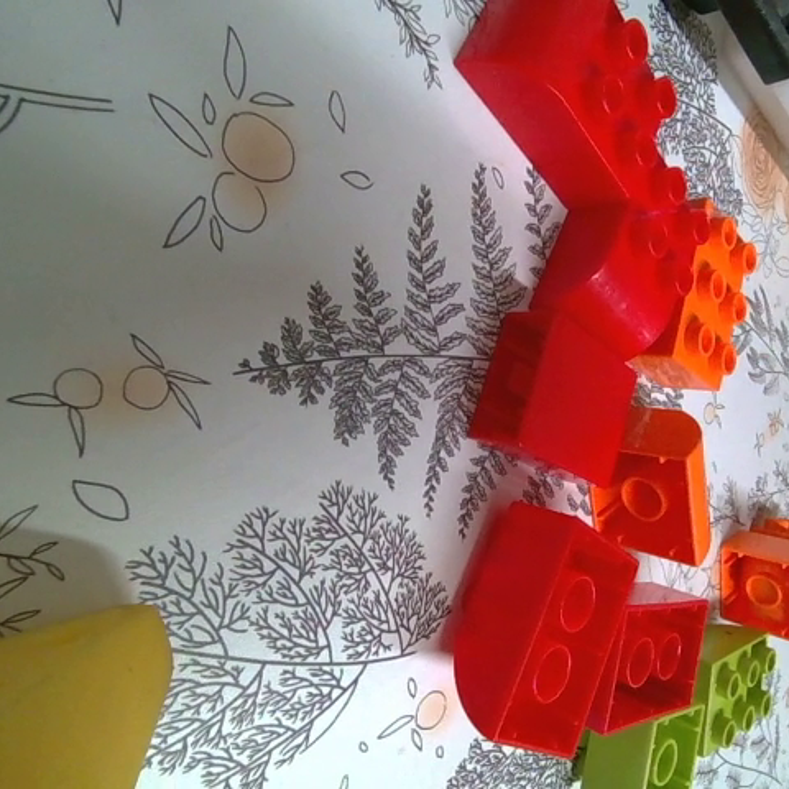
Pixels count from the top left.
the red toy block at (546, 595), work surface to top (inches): 1
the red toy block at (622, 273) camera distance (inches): 6
